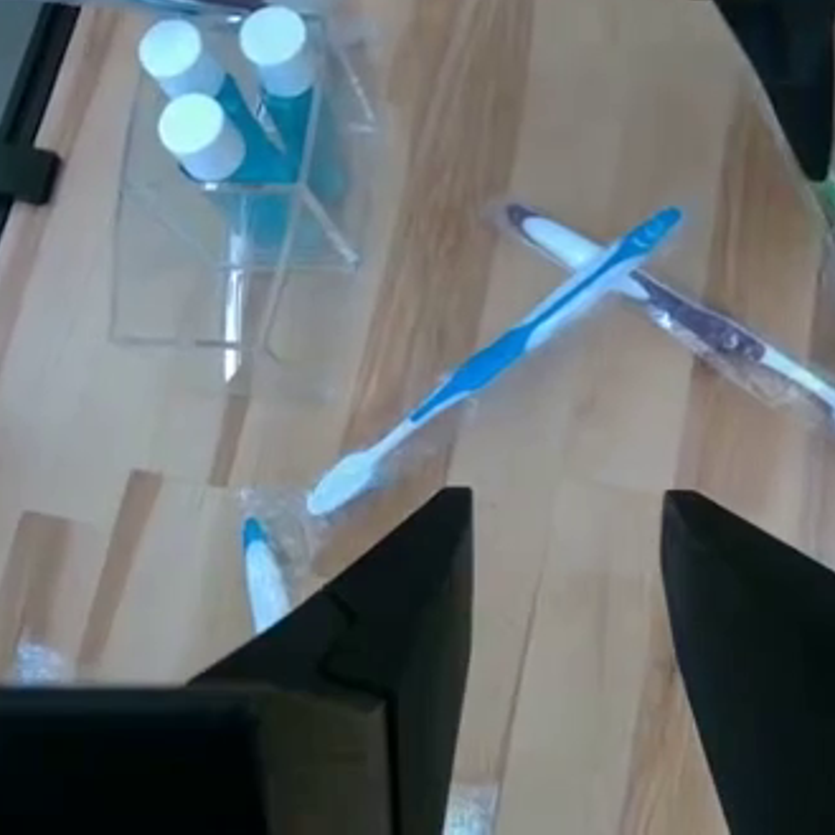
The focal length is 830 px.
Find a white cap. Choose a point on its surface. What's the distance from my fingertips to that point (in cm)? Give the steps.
Where the fingertips would meet: at (569, 522), depth ≈ 10.9 cm
White cap: at (272, 26), depth ≈ 28.1 cm
Forward = object depth - fingertip depth = 28.1 - 10.9 = 17.2 cm
Right of the fingertips ≈ -8.5 cm
Down from the fingertips ≈ -14.0 cm
Distance = √(forward² + right² + down²) = √(17.2² + (-8.5)² + (-14.0)²) = 23.8 cm
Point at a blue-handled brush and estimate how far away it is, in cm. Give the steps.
Location: (346, 480)
Edge pixels: (309, 510), (678, 211)
Size in pixels = √((678 - 309)² + (510 - 211)²) = 475 px
Physical size ≈ 18.6 cm
Depth = focal length · physical size / size in pixels = 830 · 18.6 / 475 = 32.5 cm
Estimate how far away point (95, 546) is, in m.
0.341
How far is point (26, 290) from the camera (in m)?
0.375
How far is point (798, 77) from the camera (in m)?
0.269
